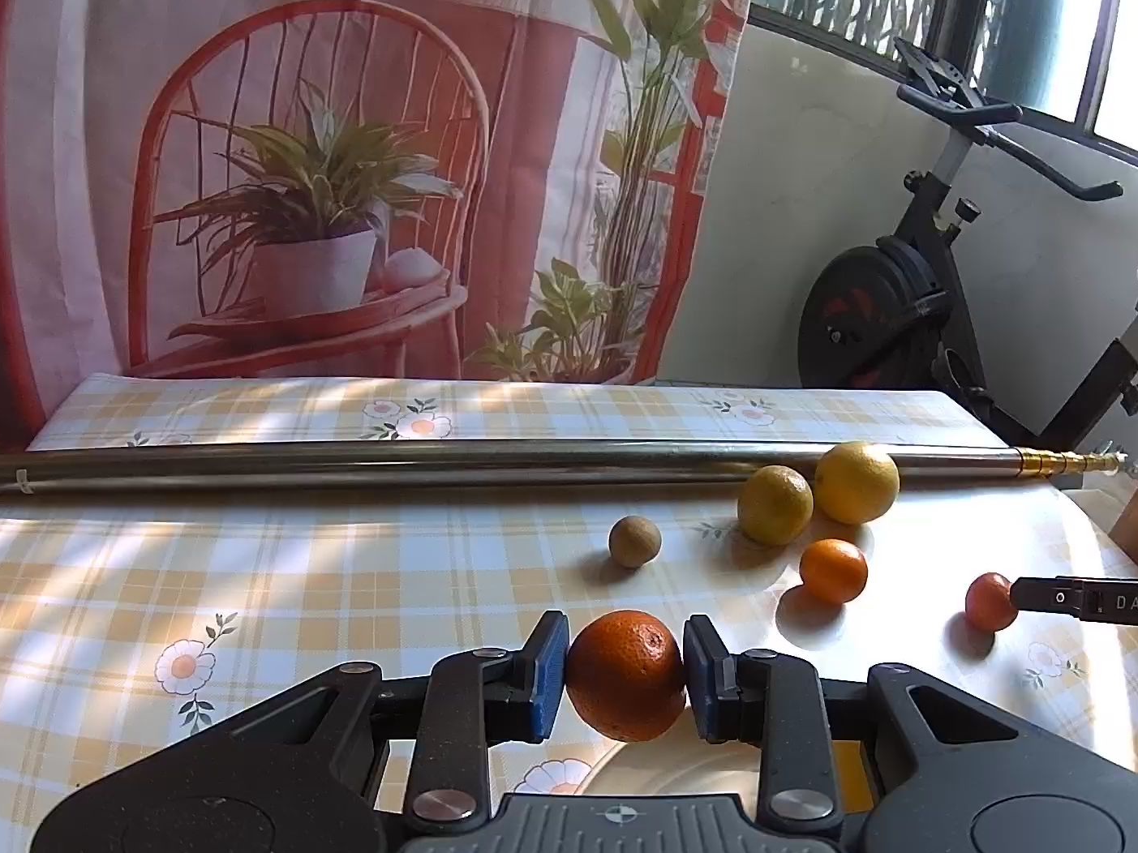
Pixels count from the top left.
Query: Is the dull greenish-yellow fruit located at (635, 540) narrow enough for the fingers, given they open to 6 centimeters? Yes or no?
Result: Yes
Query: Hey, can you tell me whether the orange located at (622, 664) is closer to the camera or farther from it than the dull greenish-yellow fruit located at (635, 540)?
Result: Closer
